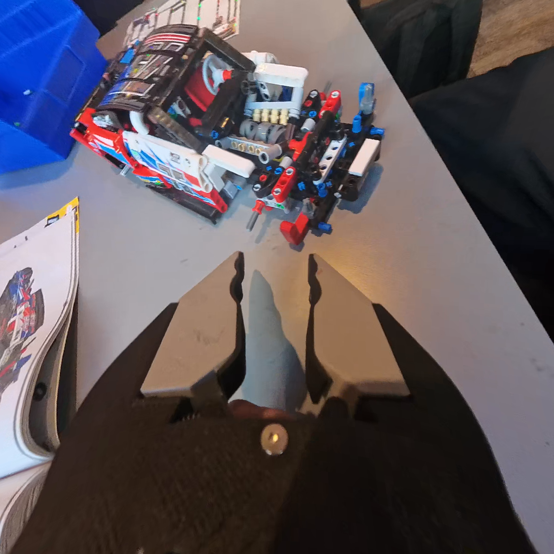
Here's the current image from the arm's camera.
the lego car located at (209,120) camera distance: 15.7 centimetres
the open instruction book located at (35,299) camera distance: 24.1 centimetres
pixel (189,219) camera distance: 20.8 centimetres
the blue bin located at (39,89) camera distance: 27.5 centimetres
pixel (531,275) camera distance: 27.8 centimetres
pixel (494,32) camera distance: 90.6 centimetres
